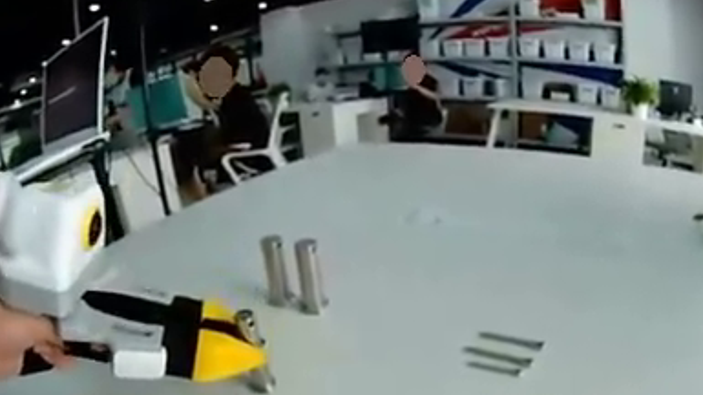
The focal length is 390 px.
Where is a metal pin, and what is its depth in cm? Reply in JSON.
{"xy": [314, 302], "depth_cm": 34.1}
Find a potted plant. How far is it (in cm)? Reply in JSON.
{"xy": [640, 92], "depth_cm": 233.5}
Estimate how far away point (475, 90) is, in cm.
497.4
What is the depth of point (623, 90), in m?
2.54
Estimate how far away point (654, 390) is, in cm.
19.9
